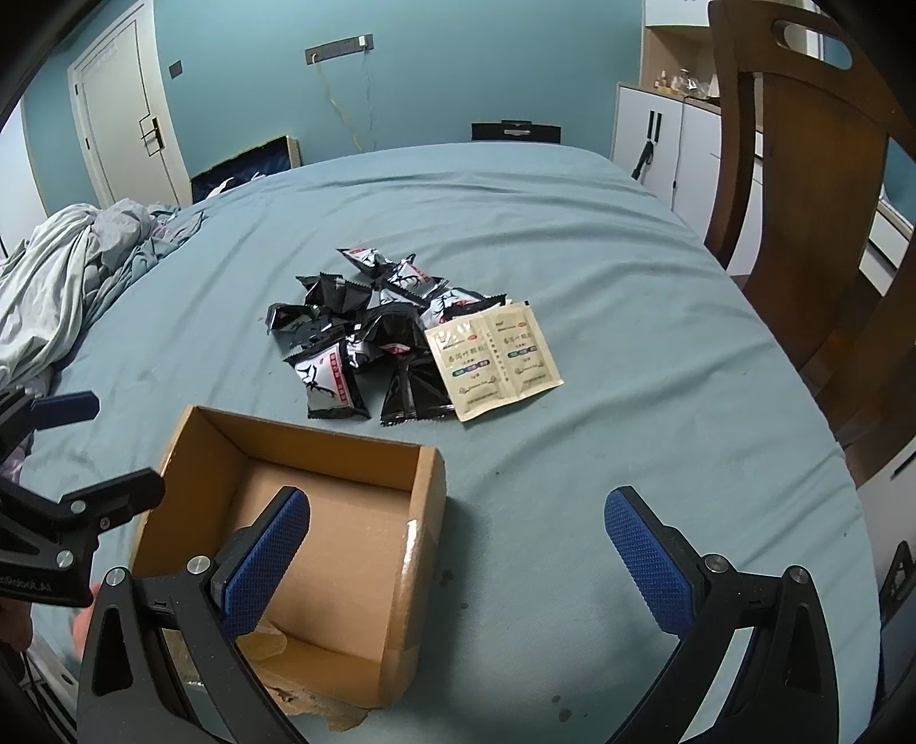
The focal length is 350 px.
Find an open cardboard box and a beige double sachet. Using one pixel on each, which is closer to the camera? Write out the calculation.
Open cardboard box: at (427, 504), depth ≈ 15.8 cm
Beige double sachet: at (496, 361), depth ≈ 26.8 cm
Comparison: 15.8 < 26.8
Closer to the camera: open cardboard box
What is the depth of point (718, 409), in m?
0.25
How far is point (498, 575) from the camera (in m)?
0.19
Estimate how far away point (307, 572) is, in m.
0.20
